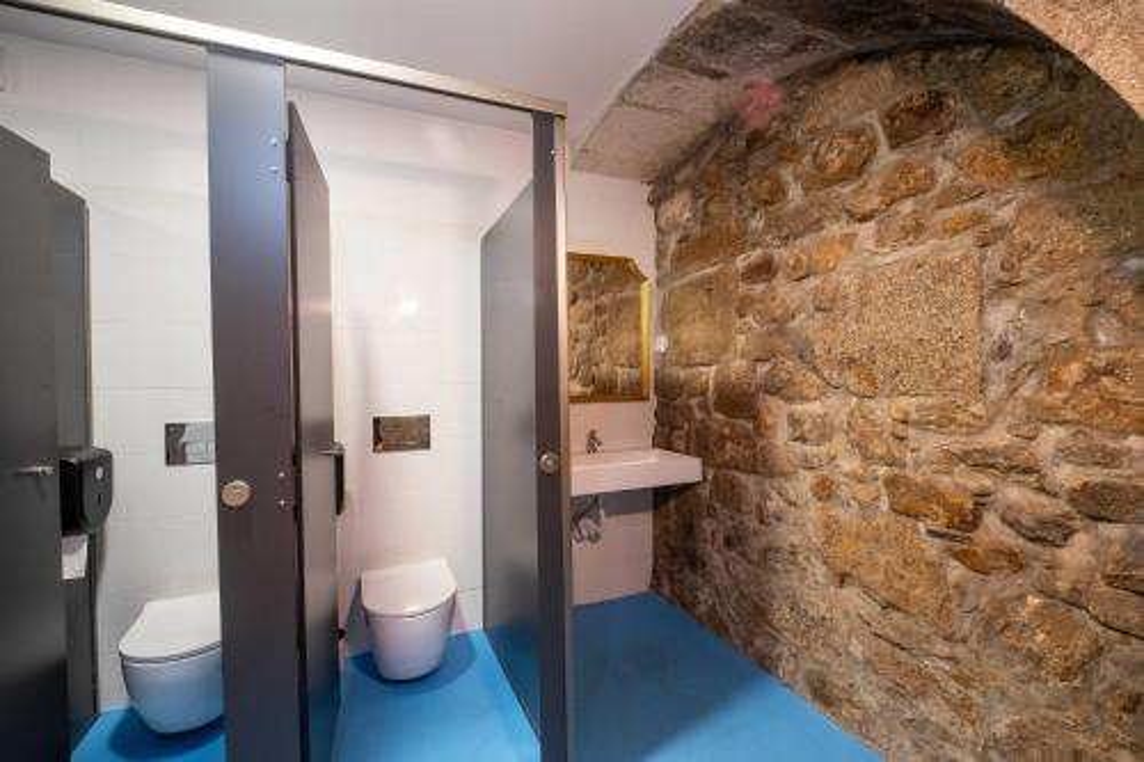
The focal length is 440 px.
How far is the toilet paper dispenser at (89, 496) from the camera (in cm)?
149.4
